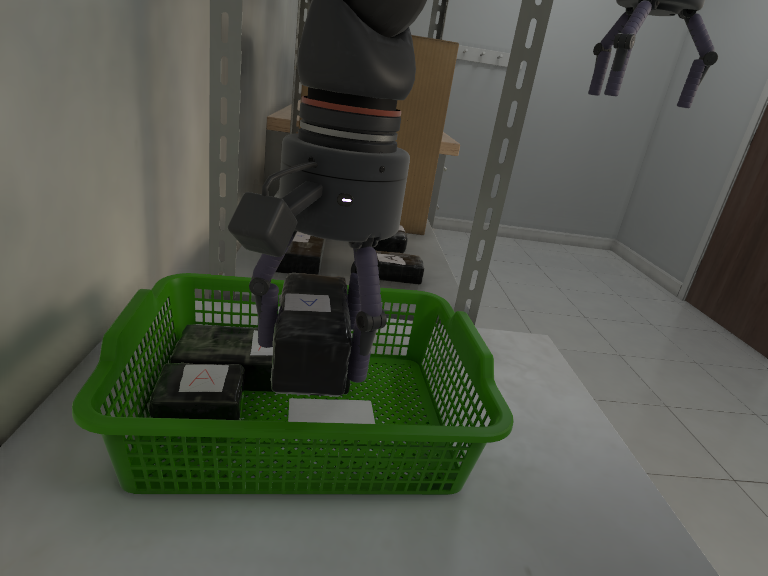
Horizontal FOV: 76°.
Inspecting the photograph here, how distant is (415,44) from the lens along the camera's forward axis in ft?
3.182

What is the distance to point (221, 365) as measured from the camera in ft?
1.627

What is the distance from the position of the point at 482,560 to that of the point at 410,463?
0.107 m

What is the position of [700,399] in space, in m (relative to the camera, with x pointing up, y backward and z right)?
(-0.480, -2.133, 1.362)

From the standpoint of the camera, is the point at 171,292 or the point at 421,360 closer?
the point at 171,292

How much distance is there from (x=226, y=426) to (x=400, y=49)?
0.898ft

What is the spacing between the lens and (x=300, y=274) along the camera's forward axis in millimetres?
406

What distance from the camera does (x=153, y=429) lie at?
1.112 feet

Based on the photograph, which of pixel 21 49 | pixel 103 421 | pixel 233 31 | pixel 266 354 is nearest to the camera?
pixel 103 421

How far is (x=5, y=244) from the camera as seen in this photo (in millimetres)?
403

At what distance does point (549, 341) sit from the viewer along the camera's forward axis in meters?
0.747

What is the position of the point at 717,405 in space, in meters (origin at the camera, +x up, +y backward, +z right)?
(-0.500, -2.108, 1.418)

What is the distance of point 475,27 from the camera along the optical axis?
3.456 metres

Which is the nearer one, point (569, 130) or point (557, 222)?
point (569, 130)

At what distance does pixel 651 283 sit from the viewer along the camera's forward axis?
138.12 inches

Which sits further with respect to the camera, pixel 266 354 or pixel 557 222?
pixel 557 222

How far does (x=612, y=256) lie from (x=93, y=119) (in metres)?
4.100

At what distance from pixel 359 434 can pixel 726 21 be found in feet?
13.089

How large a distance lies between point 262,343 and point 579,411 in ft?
1.328

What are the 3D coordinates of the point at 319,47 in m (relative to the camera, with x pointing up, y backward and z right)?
(0.130, -0.269, -0.035)

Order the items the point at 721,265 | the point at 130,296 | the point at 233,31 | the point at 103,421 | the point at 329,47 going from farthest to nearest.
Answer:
the point at 721,265 → the point at 130,296 → the point at 233,31 → the point at 103,421 → the point at 329,47

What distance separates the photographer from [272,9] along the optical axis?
145.0 cm

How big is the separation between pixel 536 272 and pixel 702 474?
1.848 meters
